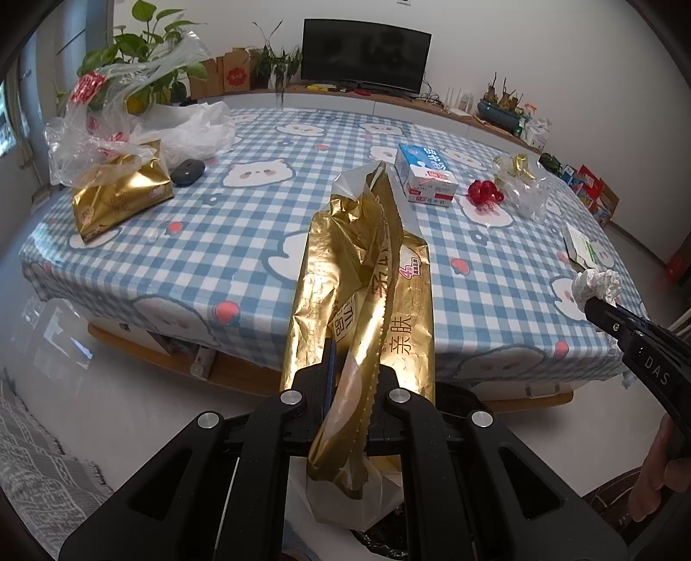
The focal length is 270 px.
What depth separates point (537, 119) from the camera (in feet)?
3.660

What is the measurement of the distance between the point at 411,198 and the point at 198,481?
35.2 cm

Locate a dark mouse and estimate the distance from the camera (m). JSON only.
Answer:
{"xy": [188, 171], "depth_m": 0.310}

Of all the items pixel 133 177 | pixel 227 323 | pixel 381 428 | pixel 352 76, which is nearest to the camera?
pixel 381 428

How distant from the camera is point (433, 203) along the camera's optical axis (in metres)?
0.336

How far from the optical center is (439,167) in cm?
33.2

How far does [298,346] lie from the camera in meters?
0.128

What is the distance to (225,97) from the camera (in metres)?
1.223

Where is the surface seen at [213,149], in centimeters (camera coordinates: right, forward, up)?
(-20.7, 35.1, 21.4)

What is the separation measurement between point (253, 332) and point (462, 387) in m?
0.347

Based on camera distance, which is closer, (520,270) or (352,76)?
(520,270)

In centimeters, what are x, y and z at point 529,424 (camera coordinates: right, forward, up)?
(56.3, 56.9, -42.7)

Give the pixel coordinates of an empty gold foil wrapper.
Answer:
(367,276)

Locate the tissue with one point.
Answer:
(598,283)

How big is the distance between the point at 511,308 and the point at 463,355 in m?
0.083

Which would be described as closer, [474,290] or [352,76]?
[474,290]

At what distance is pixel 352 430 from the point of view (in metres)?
0.065

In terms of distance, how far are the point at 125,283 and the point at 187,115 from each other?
36.5 cm

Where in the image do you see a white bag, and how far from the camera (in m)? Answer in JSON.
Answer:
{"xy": [194, 130], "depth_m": 0.330}

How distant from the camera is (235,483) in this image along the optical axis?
42 millimetres

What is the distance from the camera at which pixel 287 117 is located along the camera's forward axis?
52.7 centimetres
